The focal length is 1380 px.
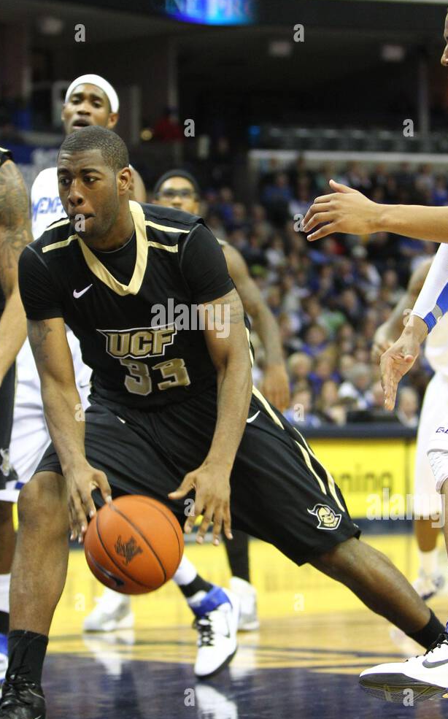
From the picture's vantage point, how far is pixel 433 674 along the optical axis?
14.1ft

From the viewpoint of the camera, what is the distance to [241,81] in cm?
3139

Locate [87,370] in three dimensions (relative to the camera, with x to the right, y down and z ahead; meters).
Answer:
(-0.69, 0.06, 6.98)

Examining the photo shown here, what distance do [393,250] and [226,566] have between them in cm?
1221

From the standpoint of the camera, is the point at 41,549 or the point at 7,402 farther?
the point at 7,402

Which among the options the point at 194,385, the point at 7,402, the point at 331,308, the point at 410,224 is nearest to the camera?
the point at 410,224

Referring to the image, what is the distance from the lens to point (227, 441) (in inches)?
183

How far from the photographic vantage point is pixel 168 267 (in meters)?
4.80

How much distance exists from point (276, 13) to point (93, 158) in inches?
822

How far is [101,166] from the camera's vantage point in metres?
4.57

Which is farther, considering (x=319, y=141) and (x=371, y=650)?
(x=319, y=141)

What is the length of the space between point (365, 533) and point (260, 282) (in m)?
5.81

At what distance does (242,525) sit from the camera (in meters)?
4.94

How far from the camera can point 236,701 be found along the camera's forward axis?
5525mm

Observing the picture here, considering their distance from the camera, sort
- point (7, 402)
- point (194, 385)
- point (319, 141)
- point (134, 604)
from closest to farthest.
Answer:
point (194, 385) < point (7, 402) < point (134, 604) < point (319, 141)

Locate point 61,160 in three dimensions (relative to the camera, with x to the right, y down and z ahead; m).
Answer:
(-0.54, -0.66, 4.58)

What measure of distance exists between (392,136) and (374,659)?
2009 cm

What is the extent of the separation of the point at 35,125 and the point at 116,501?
65.5 feet

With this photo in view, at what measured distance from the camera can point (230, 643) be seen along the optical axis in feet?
20.6

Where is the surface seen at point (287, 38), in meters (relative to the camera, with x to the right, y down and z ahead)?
(1.26, -6.43, 27.73)

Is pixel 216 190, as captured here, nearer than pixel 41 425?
No

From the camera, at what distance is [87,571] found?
446 inches

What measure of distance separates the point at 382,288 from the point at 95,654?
581 inches
